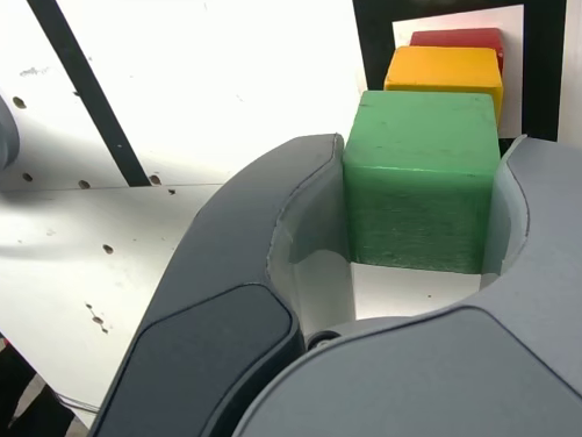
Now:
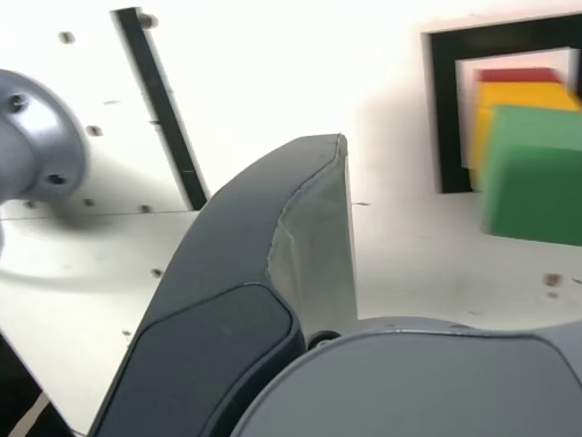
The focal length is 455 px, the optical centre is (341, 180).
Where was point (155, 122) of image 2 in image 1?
[76, 93]
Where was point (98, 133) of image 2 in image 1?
[22, 105]
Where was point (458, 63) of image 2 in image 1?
[395, 24]
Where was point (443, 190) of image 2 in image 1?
hidden
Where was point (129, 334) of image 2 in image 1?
[92, 308]
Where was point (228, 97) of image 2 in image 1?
[147, 65]
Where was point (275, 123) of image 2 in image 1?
[201, 94]
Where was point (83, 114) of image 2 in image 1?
[4, 84]
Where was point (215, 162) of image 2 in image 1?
[145, 135]
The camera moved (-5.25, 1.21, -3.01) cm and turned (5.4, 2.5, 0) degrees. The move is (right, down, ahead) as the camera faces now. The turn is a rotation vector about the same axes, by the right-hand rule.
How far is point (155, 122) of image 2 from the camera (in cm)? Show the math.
Match in image 1: (76, 93)
Lens distortion: small
Without the rotation = (76, 93) rotated by (-5.4, -2.5, 0) degrees = (53, 135)
Parallax in x = 53 - 155 = -102 px
Pixels from centre = 53 - 341 = -288 px
Depth = (focal length × move right - pixels from centre × move ahead) / parallax = (455 × (-5.25) - (-288) × (-3.01)) / (-102) = (-2388.75 - 866.88) / (-102) = -3255.63 / (-102) = 31.9 cm
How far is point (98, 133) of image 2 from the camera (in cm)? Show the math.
Match in image 1: (22, 105)
Lens distortion: small
Without the rotation = (22, 105) rotated by (-5.4, -2.5, 0) degrees = (-5, 147)
Parallax in x = -5 - 98 = -103 px
Pixels from centre = -5 - 341 = -346 px
Depth = (focal length × move right - pixels from centre × move ahead) / parallax = (455 × (-5.25) - (-346) × (-3.01)) / (-103) = (-2388.75 - 1041.46) / (-103) = -3430.21 / (-103) = 33.3 cm
